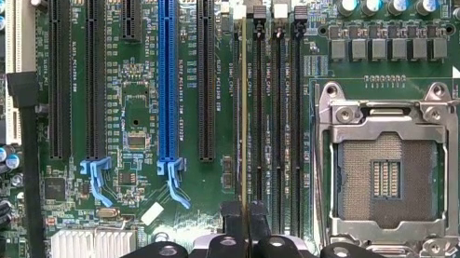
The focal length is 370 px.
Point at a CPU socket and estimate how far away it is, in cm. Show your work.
Location: (385, 154)
Endpoints: (316, 178), (458, 178)
Size in the image = 458 − 316 = 142 px
True size ≈ 7.5 cm
Distance from the camera = focal length × true size ÷ size in the image = 370 × 7.5 ÷ 142 = 19.5 cm
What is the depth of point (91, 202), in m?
0.206
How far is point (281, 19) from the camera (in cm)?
18.1
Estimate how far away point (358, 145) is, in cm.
19.4
